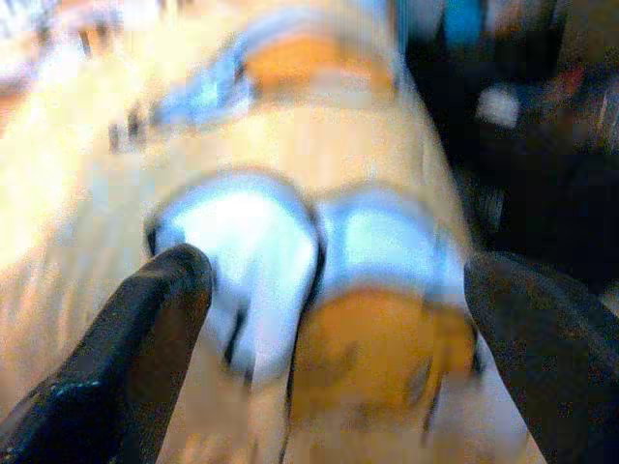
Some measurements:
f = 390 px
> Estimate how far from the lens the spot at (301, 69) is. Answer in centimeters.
Around 29.2 cm.
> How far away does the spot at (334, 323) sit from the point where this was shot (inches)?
Around 8.8 in.
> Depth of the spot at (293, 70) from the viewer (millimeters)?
Around 292 mm.
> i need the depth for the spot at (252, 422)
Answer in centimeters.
Around 24.5 cm.
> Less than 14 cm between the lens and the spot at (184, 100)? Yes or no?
No.
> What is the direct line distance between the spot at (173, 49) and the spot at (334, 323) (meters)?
Around 0.273 m.
